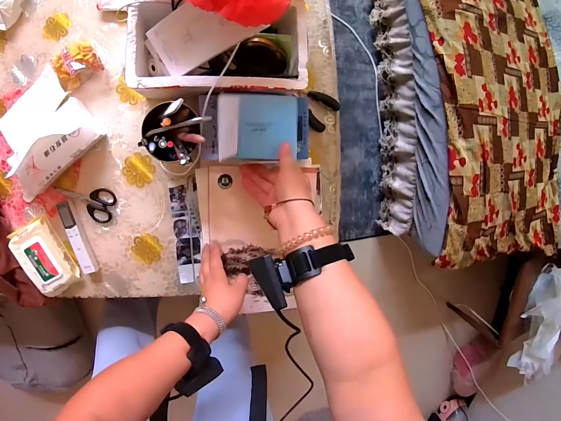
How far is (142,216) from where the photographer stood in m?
0.564

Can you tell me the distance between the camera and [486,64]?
2.269 ft

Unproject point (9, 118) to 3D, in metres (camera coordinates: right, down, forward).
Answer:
(-0.518, -0.184, 0.440)

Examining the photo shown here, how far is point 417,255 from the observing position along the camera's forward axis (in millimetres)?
1324

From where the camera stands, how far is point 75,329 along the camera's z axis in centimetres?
88.9

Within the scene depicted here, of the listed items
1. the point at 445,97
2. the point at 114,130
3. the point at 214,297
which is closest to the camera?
the point at 214,297

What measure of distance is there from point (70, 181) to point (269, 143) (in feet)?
1.273

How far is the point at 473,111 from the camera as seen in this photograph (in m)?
0.703

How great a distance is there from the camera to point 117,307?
0.831 metres

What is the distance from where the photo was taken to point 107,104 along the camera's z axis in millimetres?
500

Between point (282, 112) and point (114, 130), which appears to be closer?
point (282, 112)

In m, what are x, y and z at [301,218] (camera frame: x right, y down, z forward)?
(0.026, 0.009, 0.386)

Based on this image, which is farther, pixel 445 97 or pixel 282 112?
pixel 445 97

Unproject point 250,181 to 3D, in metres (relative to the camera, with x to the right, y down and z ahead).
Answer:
(-0.043, -0.043, 0.471)

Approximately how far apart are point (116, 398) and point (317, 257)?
0.873ft

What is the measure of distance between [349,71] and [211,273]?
2.936ft

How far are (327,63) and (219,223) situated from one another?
0.371 meters

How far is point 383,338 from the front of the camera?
1.033 ft

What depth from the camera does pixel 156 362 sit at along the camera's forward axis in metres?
0.312

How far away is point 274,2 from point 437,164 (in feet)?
2.214

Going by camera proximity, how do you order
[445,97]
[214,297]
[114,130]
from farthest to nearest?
[445,97] > [114,130] > [214,297]

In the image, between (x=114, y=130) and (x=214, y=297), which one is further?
(x=114, y=130)

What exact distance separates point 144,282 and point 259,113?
0.405 m
